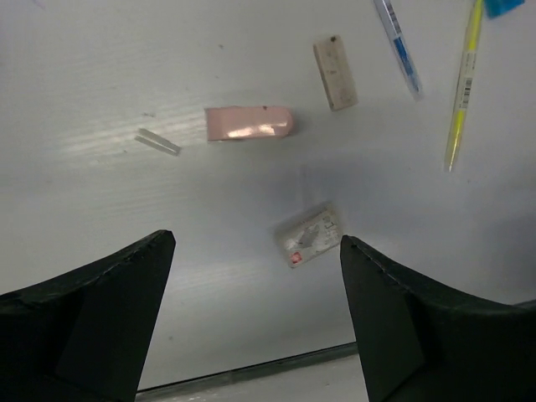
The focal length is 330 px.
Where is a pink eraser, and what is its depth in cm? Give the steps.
Location: (249, 123)
Edge pixels: (207, 124), (293, 119)
Apparent size = sqrt((293 - 207)^2 + (124 - 119)^2) = 86 px
Physical size ≈ 6.3 cm
Distance from the camera = focal length * physical size / apparent size = 330 * 6.3 / 86 = 24.2 cm
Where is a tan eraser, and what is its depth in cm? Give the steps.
Location: (335, 73)
Edge pixels: (325, 38), (346, 107)
Apparent size = sqrt((346 - 325)^2 + (107 - 38)^2) = 72 px
Physical size ≈ 5.4 cm
Distance from the camera = focal length * physical size / apparent size = 330 * 5.4 / 72 = 24.8 cm
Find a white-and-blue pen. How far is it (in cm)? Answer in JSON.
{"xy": [399, 46], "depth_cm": 26.2}
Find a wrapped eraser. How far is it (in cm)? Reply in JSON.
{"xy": [309, 237], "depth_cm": 27.4}
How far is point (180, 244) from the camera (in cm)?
27.9
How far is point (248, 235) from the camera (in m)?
0.284
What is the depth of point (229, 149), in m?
0.268
